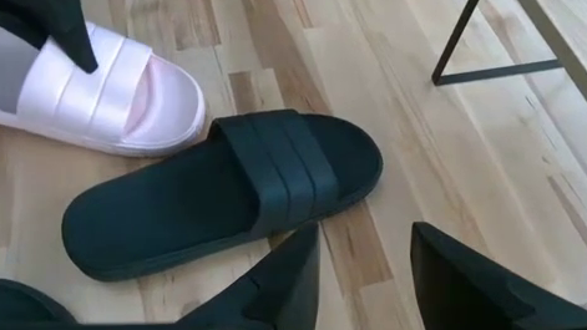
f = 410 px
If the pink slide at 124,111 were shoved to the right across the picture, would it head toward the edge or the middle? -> the middle
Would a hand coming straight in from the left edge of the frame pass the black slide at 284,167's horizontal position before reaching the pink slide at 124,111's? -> no
